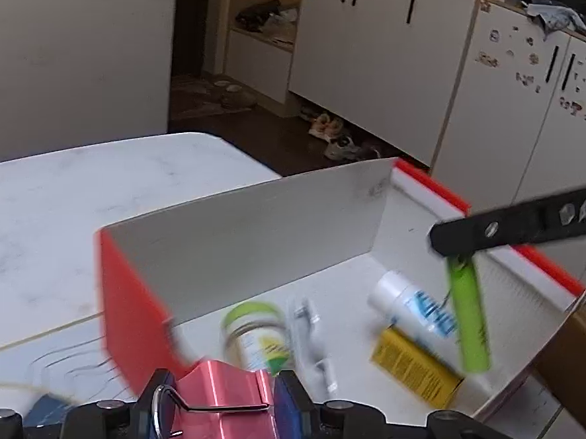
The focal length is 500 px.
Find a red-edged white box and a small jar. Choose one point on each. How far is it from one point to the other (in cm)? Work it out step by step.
Red-edged white box: at (319, 235), depth ≈ 41.8 cm
Small jar: at (252, 328), depth ≈ 32.3 cm
Offset across the image ≈ 9.1 cm
Depth offset = 41.8 − 32.3 = 9.5 cm
Total distance = √(offset across the image² + depth offset²) = √(9.1² + 9.5²) = 13.2 cm
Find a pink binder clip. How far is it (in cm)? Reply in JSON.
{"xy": [215, 429], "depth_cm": 13.6}
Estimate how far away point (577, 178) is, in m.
1.460
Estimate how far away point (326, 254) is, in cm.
44.0
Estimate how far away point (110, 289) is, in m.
0.294
